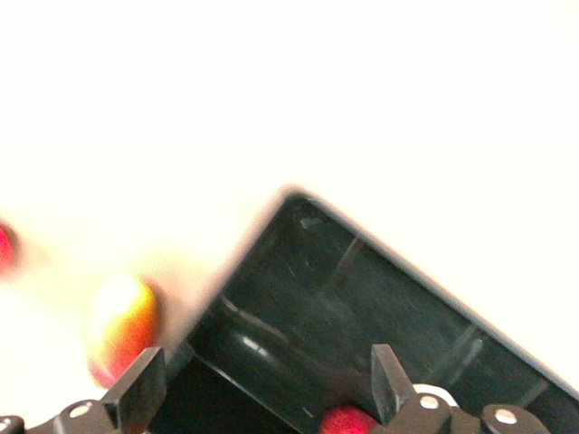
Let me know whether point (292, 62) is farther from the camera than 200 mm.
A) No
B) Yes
B
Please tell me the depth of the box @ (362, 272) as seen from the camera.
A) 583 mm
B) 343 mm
B
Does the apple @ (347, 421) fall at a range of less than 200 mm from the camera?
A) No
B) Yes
A
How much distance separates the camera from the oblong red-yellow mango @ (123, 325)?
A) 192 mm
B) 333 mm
B
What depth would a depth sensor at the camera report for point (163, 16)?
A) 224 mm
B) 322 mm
B
